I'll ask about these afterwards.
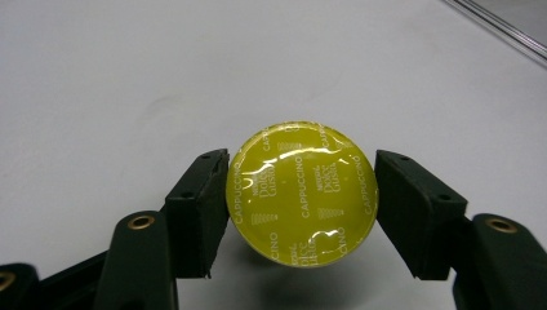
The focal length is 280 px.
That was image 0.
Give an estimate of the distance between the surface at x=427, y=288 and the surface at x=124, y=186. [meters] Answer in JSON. {"answer_m": 0.173}
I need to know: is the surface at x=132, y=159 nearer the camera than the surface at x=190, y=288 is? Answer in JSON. {"answer": false}
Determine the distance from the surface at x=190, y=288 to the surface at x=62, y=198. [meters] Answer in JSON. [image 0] {"answer_m": 0.076}
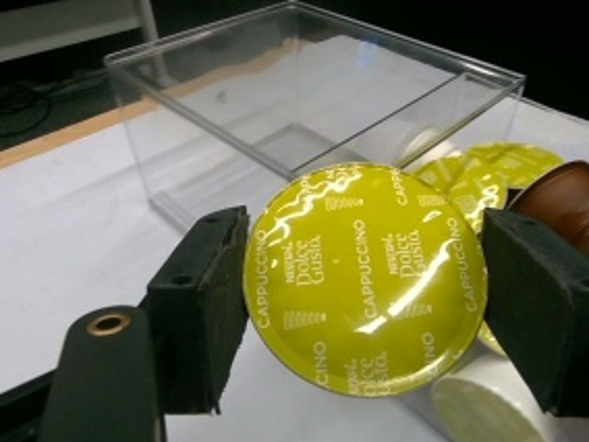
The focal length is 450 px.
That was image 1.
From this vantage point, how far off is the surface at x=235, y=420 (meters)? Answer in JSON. {"answer_m": 0.292}
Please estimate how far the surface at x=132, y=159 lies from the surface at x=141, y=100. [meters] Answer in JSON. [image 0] {"answer_m": 0.057}
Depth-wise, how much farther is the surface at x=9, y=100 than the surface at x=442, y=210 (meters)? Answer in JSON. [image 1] {"answer_m": 1.932}
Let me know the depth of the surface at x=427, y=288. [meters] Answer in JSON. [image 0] {"answer_m": 0.154}
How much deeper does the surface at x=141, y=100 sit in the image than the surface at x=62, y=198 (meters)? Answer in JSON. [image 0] {"answer_m": 0.061}
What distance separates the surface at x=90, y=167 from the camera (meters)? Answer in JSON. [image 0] {"answer_m": 0.147}
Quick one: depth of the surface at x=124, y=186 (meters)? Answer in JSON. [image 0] {"answer_m": 0.145}
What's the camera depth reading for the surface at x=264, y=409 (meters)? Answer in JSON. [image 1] {"answer_m": 0.301}
